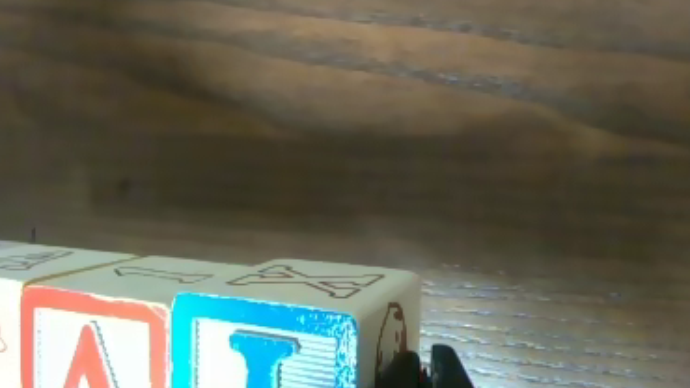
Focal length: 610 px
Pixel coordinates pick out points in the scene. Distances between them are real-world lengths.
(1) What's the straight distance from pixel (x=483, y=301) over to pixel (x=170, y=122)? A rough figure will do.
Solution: 0.11 m
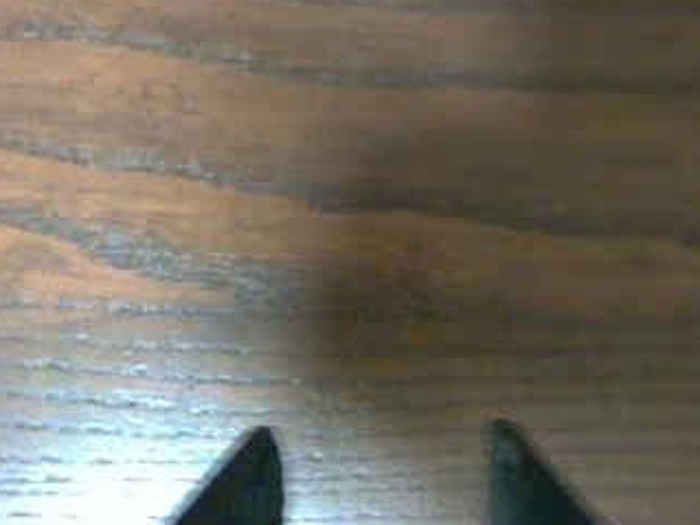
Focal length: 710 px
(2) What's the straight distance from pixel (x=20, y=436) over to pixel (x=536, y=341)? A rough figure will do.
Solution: 0.10 m
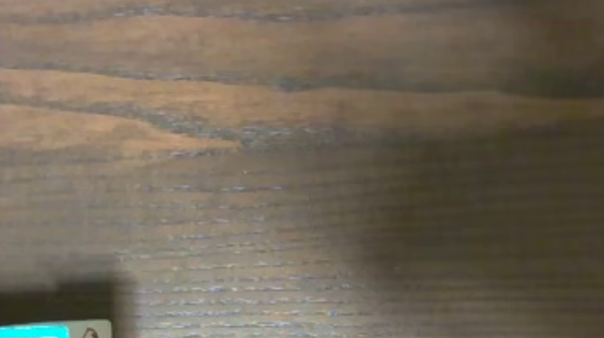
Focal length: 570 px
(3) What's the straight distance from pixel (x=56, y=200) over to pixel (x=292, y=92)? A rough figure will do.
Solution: 0.09 m
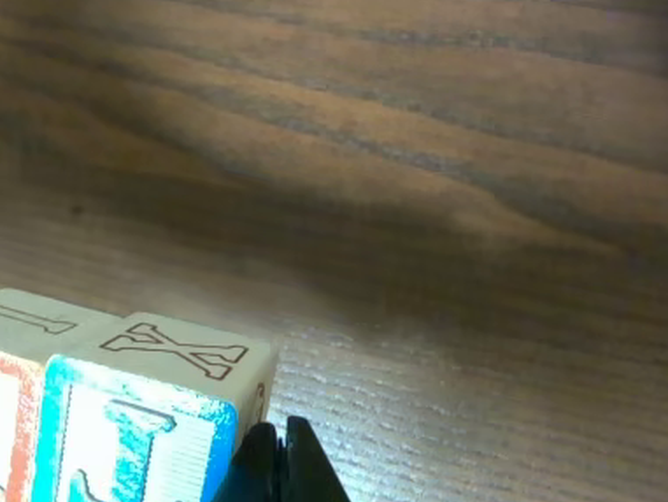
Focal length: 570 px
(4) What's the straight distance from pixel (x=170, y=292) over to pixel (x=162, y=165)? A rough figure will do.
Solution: 0.04 m
